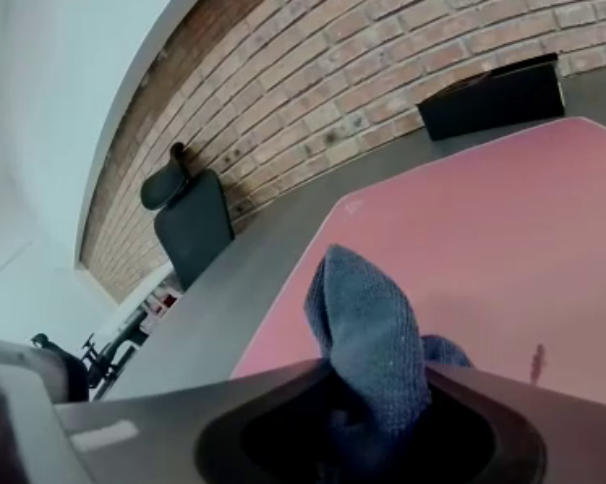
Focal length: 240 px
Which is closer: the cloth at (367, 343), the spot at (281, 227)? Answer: the cloth at (367, 343)
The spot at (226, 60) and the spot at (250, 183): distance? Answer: 42.5 centimetres
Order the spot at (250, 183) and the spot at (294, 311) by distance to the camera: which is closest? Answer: the spot at (294, 311)
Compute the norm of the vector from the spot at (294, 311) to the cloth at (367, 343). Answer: 16.0 centimetres
